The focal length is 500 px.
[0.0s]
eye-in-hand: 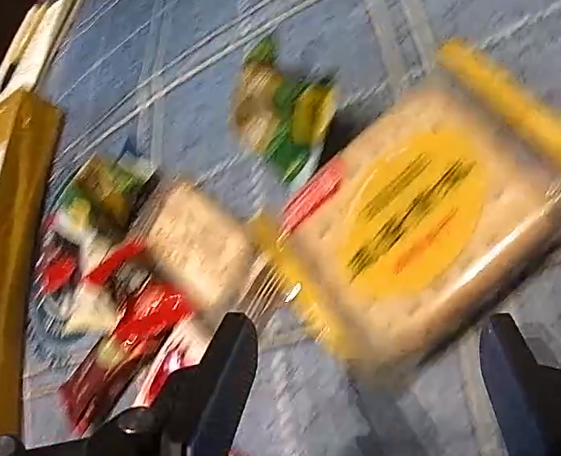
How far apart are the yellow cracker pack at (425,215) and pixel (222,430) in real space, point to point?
8.3 centimeters.

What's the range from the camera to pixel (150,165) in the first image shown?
26.3 centimeters.

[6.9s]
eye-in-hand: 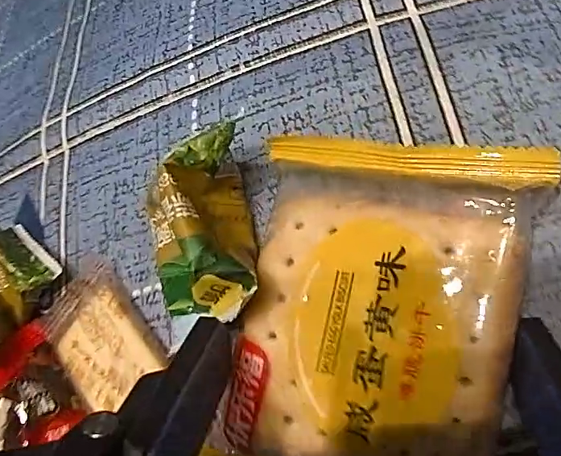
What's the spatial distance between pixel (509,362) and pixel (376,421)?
3.2 centimeters.

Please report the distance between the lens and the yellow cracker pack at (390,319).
10.6 centimeters.

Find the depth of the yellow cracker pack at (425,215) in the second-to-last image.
13.9 centimeters.

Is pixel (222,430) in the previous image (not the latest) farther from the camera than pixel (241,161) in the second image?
No.

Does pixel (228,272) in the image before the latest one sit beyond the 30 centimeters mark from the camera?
No.

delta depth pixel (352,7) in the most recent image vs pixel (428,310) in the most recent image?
6.0 centimeters.

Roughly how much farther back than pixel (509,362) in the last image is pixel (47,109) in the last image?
12.0 centimeters.

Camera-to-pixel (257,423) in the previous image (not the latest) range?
17.8 centimeters.

